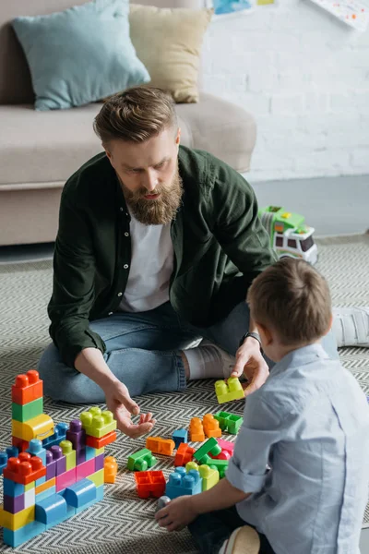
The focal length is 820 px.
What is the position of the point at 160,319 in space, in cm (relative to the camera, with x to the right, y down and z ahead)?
(-6, 10, 197)

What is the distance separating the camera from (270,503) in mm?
1232

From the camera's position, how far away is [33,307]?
7.82 feet

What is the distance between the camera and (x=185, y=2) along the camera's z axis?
3.09 metres

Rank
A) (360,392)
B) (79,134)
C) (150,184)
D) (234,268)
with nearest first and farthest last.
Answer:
(360,392)
(150,184)
(234,268)
(79,134)

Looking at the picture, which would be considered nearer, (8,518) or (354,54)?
(8,518)

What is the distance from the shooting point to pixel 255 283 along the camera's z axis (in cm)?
121

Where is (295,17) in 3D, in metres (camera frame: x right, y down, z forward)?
(0.46, -1.08, 3.41)

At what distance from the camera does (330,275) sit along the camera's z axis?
2629 mm

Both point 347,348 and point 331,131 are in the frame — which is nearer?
point 347,348

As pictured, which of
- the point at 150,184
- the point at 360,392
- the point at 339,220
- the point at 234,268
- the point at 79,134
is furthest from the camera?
the point at 339,220

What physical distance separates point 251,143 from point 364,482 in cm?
175

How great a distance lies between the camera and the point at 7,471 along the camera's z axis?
1343mm

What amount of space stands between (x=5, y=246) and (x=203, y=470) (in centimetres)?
154

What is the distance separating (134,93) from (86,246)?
13.6 inches

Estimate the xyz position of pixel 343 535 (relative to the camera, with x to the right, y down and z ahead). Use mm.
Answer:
(234, 380, 1201)

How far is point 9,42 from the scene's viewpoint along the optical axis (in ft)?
9.55

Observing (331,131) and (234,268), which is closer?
(234,268)

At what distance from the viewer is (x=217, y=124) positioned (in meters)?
2.72

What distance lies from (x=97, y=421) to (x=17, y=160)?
1.28 metres

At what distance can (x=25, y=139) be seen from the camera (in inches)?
99.1

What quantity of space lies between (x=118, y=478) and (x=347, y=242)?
5.19 feet

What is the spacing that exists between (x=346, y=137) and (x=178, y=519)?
103 inches
